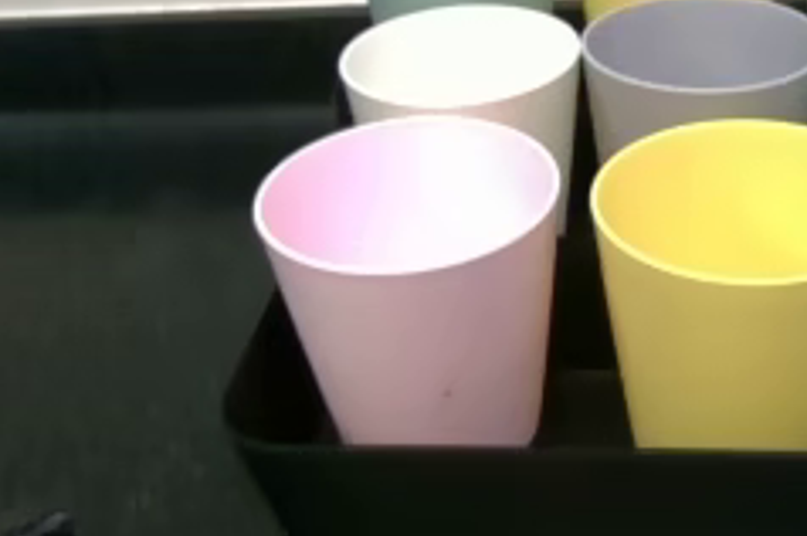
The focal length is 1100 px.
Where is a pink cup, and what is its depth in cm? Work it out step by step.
Pixel: (408, 205)
Edges: (408, 120), (408, 442)
Size in pixels = 442 - 120 = 322 px
True size: about 8.1 cm
Depth = focal length * true size / size in pixels = 1100 * 8.1 / 322 = 27.7 cm
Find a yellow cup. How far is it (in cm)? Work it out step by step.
Pixel: (747, 205)
Edges: (745, 445), (753, 119)
Size in pixels = sqrt((753 - 745)^2 + (445 - 119)^2) = 326 px
True size: about 8.3 cm
Depth = focal length * true size / size in pixels = 1100 * 8.3 / 326 = 28.0 cm
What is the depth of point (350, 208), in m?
0.279
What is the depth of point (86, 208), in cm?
44.6
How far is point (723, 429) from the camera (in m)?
0.255
